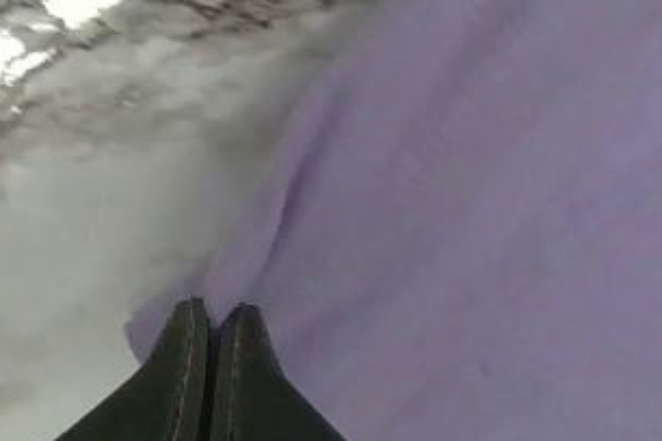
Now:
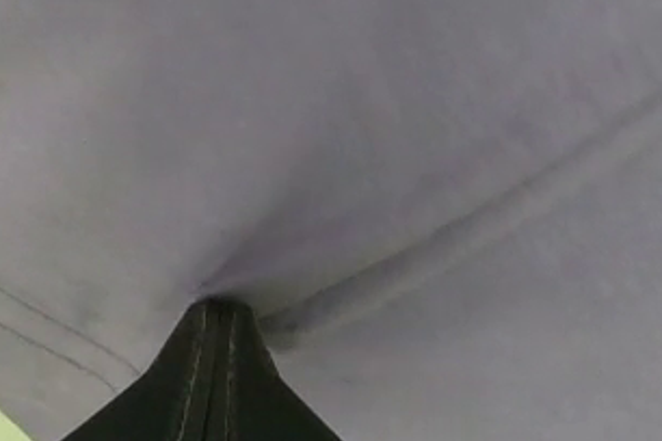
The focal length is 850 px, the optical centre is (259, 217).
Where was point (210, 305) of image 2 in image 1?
moved
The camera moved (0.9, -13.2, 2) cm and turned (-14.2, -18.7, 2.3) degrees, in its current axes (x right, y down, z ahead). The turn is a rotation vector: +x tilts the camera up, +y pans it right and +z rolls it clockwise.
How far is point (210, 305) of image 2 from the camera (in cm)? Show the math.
Match in image 1: it moved, so can't triangulate
Estimated depth ≈ 14.8 cm
